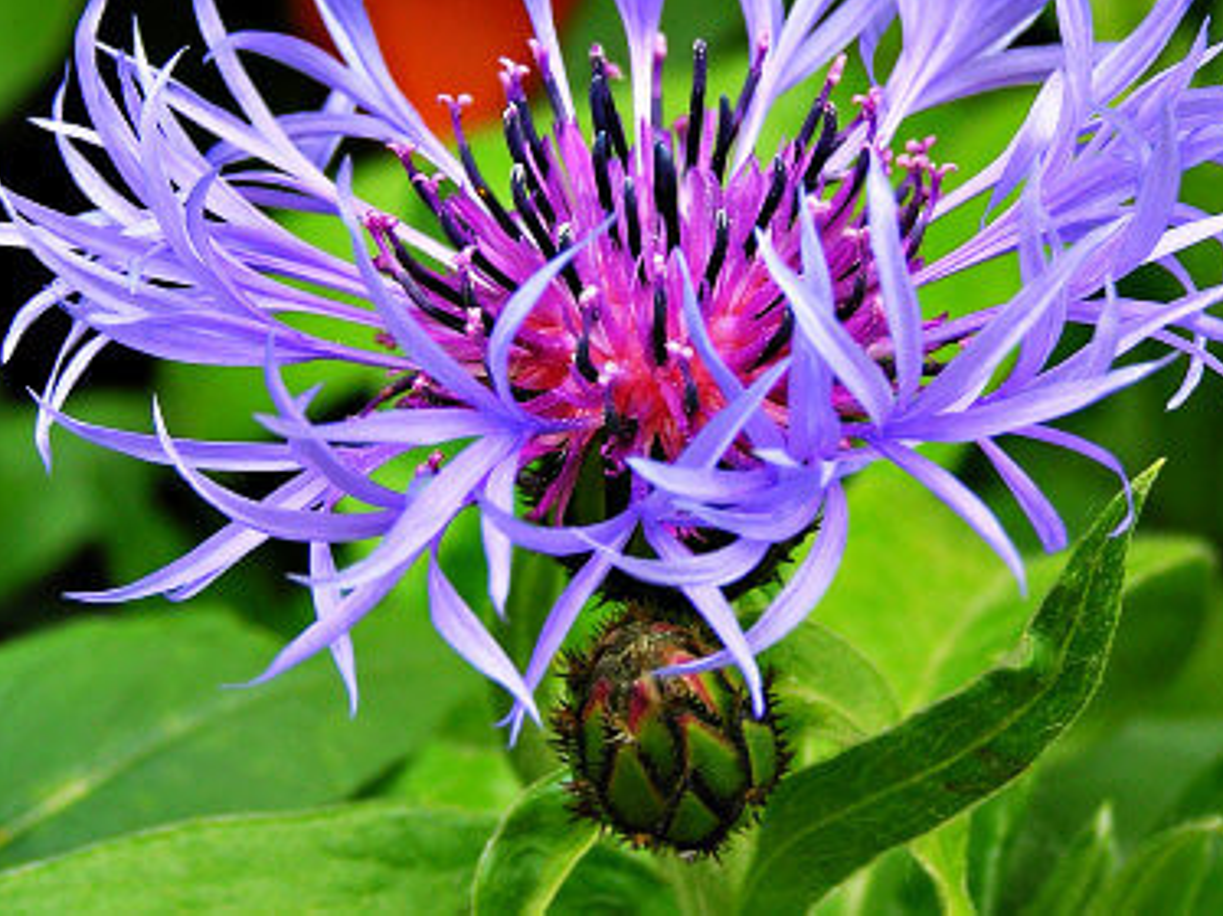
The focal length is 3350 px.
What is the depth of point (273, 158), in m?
0.181
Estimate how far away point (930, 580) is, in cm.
20.9
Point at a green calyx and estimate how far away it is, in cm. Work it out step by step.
Pixel: (665, 737)
Endpoints: (600, 633), (727, 835)
Apparent size = √((727 − 600)² + (835 − 633)²) = 239 px
Real size ≈ 1.2 cm
Distance from the camera = focal length × real size ÷ apparent size = 3350 × 1.2 ÷ 239 = 16.8 cm
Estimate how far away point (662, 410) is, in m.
0.177
